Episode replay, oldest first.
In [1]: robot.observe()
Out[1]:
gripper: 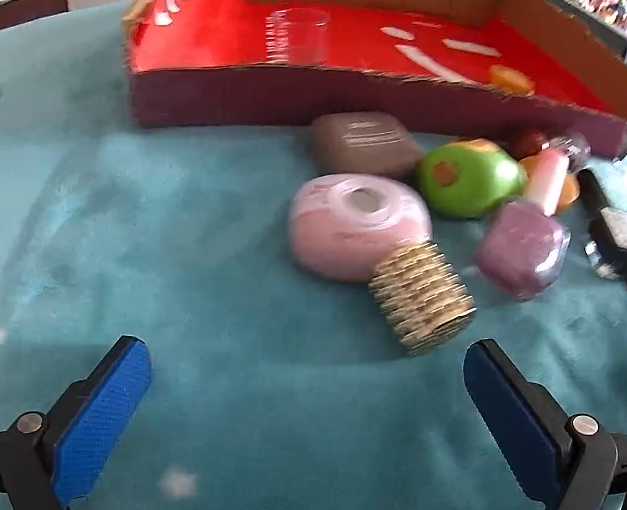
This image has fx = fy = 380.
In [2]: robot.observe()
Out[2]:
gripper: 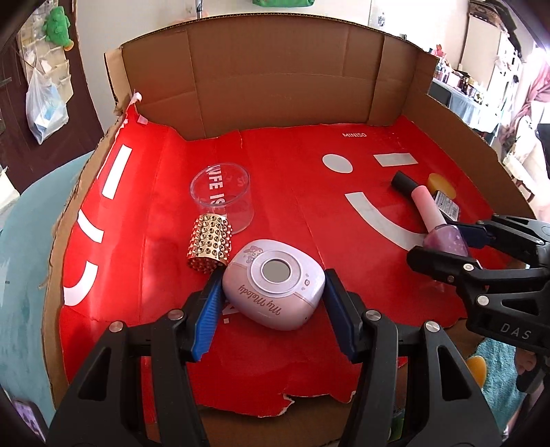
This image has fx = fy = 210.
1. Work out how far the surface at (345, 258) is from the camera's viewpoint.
approximately 135 mm
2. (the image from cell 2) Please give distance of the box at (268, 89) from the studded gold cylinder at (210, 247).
approximately 177 mm
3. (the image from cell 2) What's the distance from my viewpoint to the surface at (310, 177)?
approximately 183 mm
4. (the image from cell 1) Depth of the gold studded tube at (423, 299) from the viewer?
approximately 115 mm
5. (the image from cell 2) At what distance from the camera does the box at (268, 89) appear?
approximately 196 mm
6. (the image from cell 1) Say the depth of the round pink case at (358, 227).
approximately 129 mm
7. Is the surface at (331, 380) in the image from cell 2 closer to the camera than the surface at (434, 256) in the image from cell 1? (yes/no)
yes
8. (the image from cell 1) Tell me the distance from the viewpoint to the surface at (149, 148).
approximately 177 mm
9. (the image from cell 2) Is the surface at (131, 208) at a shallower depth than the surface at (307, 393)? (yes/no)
no
